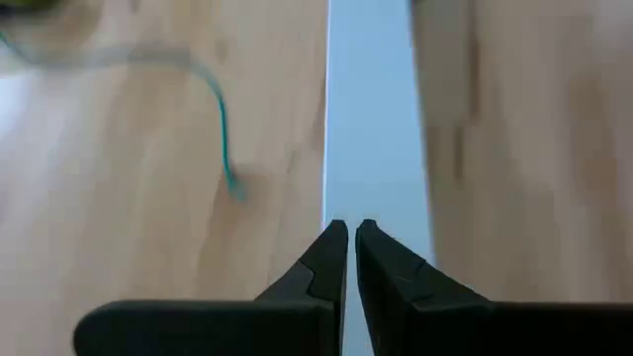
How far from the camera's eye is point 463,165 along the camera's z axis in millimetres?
223

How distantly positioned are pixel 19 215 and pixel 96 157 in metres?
0.060

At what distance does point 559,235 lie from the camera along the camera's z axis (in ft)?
0.670

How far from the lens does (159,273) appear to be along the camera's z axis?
0.651 feet

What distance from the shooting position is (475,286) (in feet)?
0.636

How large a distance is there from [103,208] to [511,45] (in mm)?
335

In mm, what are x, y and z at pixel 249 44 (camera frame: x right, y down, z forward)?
(-58, -112, 265)

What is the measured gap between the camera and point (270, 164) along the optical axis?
22.5cm

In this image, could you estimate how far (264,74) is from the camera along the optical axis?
0.254m

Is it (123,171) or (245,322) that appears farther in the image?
(123,171)

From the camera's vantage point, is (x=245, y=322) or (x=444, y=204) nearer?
(x=245, y=322)

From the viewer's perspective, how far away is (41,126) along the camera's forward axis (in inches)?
9.46

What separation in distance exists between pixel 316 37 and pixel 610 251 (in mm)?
258

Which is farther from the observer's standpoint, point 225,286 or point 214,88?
point 214,88

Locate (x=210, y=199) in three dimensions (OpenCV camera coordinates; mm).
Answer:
(-73, 13, 216)

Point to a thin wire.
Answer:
(223, 129)

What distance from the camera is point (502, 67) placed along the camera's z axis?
25.4 centimetres

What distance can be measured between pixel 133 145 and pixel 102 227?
0.202ft
